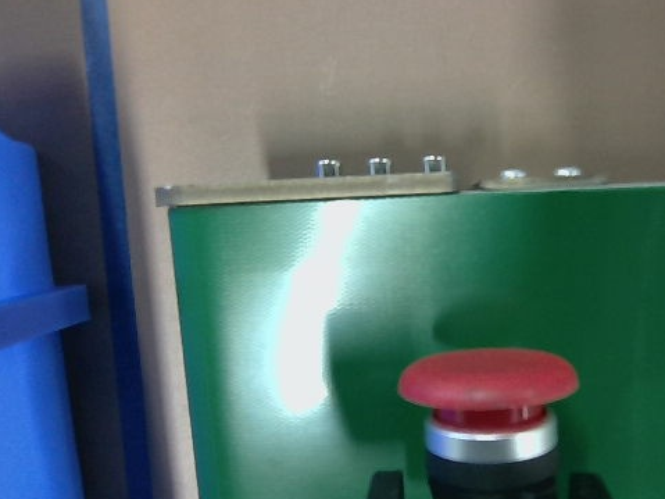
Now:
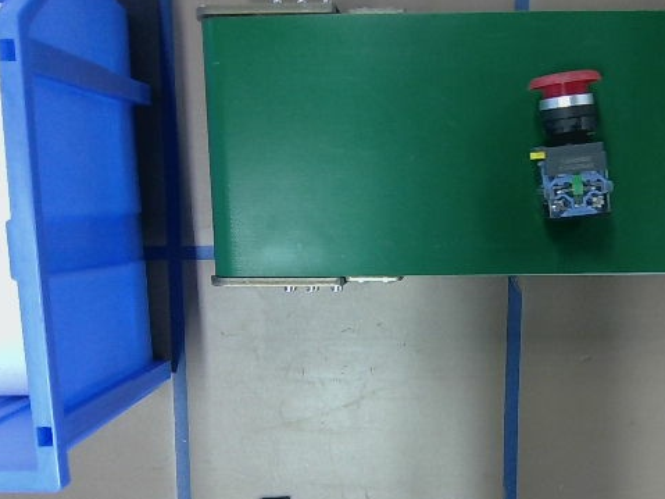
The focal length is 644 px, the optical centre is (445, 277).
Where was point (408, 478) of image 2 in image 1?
out of view
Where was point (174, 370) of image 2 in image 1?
out of view
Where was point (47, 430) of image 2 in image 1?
out of view
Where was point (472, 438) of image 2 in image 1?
out of view
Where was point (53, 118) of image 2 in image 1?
out of view
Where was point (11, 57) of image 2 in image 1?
out of view
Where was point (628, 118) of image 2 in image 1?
out of view
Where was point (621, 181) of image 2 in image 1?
out of view
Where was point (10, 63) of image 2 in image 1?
out of view
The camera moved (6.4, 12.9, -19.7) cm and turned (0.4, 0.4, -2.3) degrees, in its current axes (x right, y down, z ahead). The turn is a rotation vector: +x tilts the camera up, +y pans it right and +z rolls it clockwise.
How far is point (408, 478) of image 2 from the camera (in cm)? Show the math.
In image 1: out of view, so can't triangulate
Depth ≈ 47.3 cm
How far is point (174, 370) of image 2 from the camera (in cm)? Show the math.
In image 1: out of view, so can't triangulate
Depth ≈ 46.4 cm
